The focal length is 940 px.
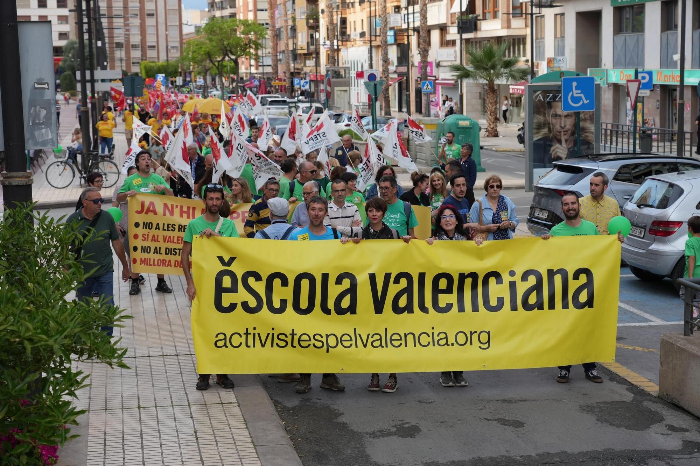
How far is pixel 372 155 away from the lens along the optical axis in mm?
14469

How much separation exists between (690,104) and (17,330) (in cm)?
3575

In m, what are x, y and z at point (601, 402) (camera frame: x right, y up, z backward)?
(2.08, -1.40, -7.78)

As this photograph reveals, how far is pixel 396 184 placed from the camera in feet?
32.1

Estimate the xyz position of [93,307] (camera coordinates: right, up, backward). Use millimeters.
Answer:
(-1412, -409, -5199)

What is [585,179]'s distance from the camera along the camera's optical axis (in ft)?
47.0

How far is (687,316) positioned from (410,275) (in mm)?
2269

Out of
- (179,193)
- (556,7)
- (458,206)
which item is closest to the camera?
(458,206)

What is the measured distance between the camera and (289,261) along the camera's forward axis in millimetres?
7781

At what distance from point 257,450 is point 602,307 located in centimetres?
329

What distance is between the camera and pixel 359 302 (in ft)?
25.6

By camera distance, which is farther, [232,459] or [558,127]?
[558,127]

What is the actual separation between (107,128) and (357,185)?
60.8 ft

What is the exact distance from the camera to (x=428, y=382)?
335 inches

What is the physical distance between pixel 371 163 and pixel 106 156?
1349 centimetres

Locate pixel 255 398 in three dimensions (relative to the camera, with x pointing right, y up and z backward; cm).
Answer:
(-78, -136, -776)

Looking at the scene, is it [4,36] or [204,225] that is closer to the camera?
[4,36]

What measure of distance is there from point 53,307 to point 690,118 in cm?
3504

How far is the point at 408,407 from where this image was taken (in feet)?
25.3

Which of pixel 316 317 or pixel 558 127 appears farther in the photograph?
pixel 558 127

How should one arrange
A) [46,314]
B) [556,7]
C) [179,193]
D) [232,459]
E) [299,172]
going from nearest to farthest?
1. [46,314]
2. [232,459]
3. [299,172]
4. [179,193]
5. [556,7]

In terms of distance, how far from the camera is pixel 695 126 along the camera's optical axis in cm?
3541

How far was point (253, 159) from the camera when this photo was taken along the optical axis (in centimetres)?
1345
